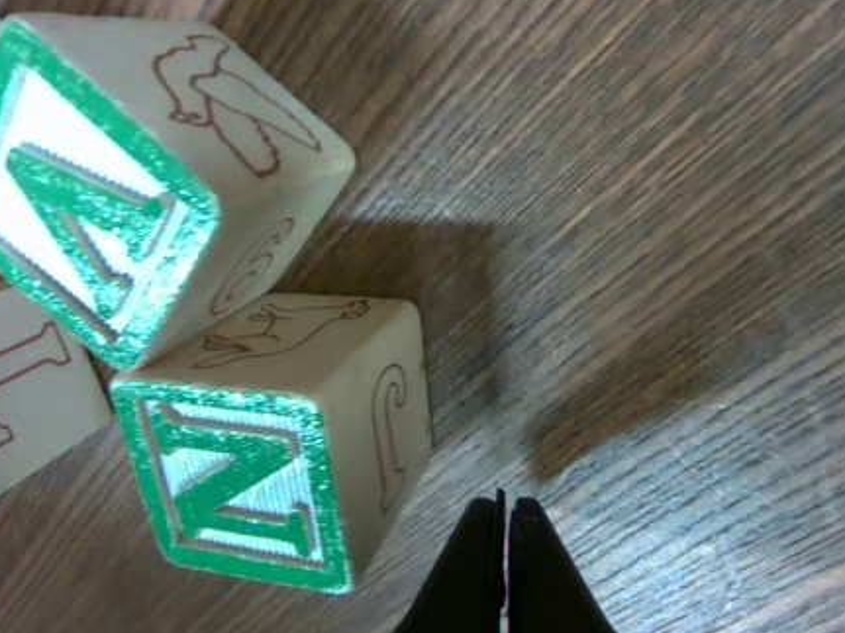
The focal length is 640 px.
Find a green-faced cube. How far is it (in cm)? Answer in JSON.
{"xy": [148, 177], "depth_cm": 6.5}
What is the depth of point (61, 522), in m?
0.14
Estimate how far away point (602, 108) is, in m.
0.08
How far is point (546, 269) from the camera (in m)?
0.09
